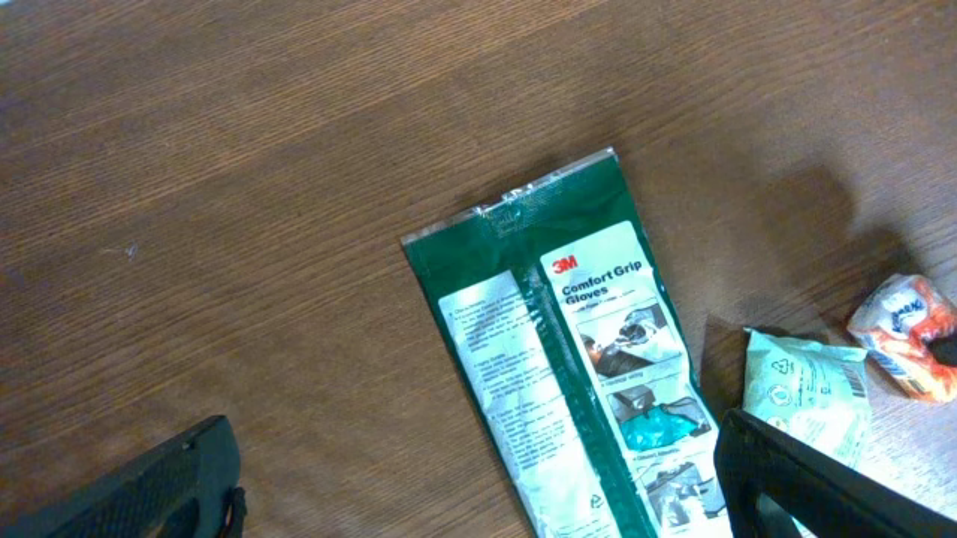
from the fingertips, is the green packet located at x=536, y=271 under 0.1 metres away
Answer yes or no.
no

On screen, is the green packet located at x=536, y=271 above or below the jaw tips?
above

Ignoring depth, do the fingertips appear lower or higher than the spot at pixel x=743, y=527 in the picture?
higher

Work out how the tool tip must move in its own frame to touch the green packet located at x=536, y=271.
0.035 metres to the right, 0.062 metres down, 0.201 metres forward

